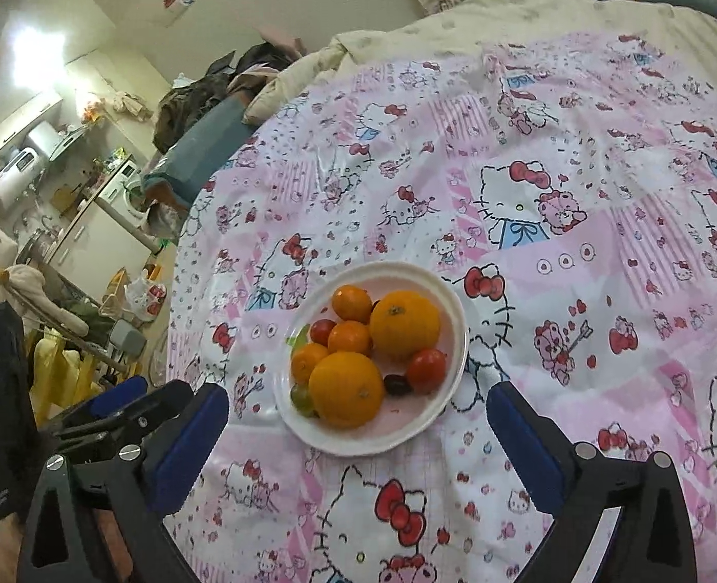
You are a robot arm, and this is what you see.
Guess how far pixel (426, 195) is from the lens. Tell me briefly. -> Pixel (426, 195) is at a depth of 381 mm.
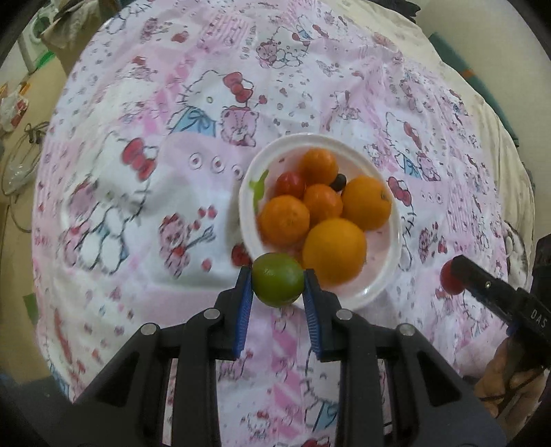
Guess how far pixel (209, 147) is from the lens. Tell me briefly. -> Pixel (209, 147) is at a depth of 195 mm.
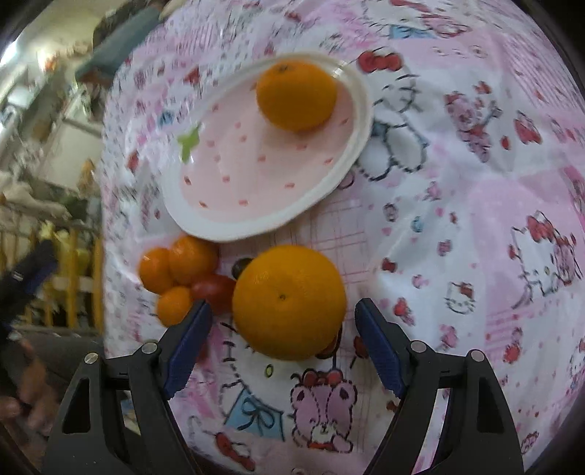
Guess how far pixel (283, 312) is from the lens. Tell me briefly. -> Pixel (283, 312) is at a depth of 101 mm.
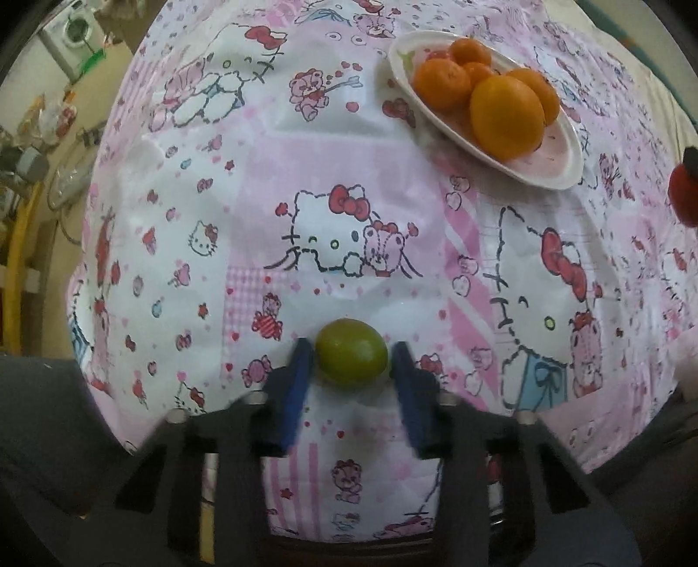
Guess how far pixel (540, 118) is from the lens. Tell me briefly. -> Pixel (540, 118) is at a depth of 125 mm.
